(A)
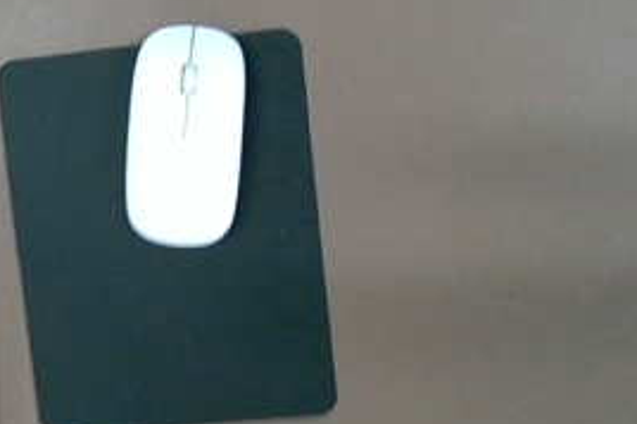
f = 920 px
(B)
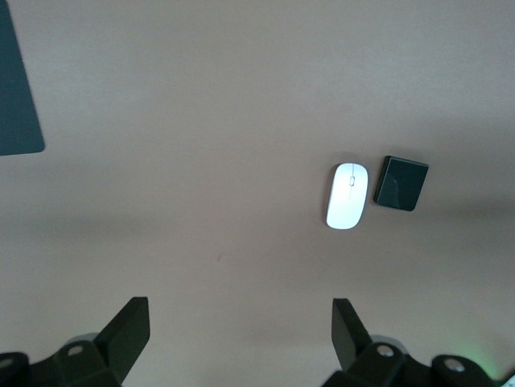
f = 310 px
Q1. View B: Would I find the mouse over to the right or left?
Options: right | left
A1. right

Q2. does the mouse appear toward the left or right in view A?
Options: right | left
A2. left

